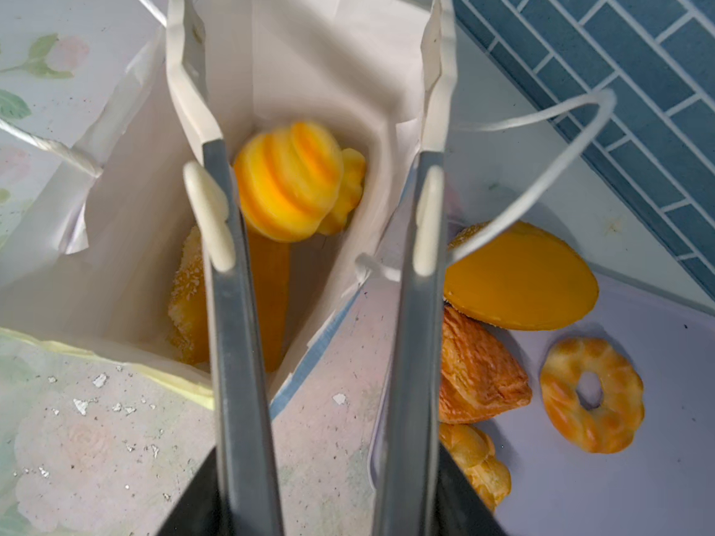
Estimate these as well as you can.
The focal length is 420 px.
When the gripper slides sideways to push the flaky brown pastry seen at 485,381, which side of the gripper trails, right or left, from the camera's view? -> Left
If the arm jogs its gripper a bit to the right in the camera image, does that move it away from or toward the flaky brown pastry seen at 485,381? -> Toward
